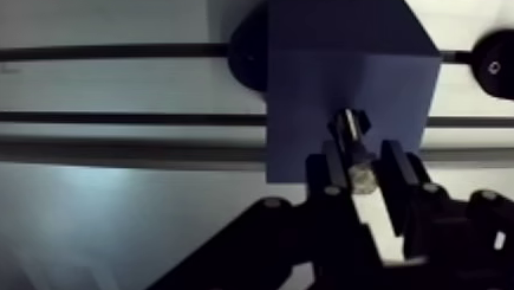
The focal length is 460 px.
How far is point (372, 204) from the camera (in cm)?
32.8
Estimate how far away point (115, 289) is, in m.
0.39
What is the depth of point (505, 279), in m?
0.09
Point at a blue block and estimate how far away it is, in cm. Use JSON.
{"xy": [353, 56], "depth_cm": 18.6}
